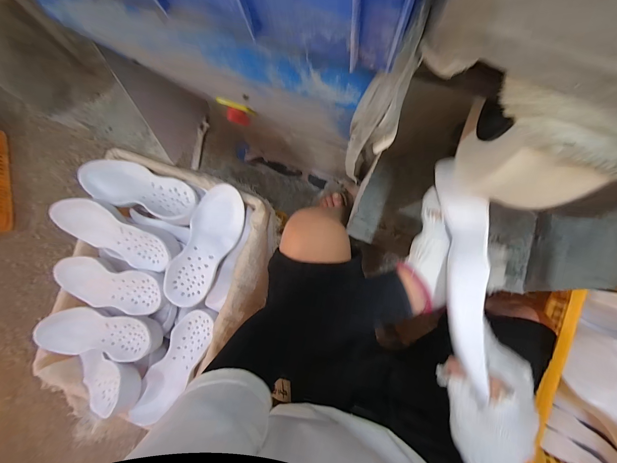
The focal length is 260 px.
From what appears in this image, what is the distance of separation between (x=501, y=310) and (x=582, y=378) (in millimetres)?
247

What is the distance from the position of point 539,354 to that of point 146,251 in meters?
0.895

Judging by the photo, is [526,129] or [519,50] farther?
[526,129]

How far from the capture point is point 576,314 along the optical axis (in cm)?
45.7

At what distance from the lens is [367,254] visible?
0.616 metres

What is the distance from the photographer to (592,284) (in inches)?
16.98

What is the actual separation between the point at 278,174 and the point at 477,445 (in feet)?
3.124

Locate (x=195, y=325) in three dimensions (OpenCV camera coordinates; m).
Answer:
(-0.303, 0.254, 0.711)

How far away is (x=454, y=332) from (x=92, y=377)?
34.79 inches

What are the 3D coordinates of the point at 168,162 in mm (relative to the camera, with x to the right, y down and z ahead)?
(-353, -173, 665)

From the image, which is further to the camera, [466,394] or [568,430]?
[568,430]

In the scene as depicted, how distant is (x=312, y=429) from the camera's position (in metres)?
0.309

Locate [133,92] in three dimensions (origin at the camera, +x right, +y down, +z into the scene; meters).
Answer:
(-0.318, -0.253, 0.479)

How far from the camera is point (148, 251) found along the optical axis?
68.0cm

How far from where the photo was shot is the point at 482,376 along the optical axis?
0.890 feet

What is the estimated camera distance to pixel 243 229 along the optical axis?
682mm

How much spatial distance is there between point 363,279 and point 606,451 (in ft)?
2.422

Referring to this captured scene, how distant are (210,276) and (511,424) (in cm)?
60.0

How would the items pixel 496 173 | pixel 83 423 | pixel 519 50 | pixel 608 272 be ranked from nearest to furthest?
pixel 519 50 < pixel 496 173 < pixel 608 272 < pixel 83 423

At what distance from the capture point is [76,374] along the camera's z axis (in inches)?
29.72

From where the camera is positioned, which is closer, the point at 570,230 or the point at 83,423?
the point at 570,230

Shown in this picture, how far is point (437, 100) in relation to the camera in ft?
1.780

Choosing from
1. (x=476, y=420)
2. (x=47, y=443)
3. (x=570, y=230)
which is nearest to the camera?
(x=476, y=420)
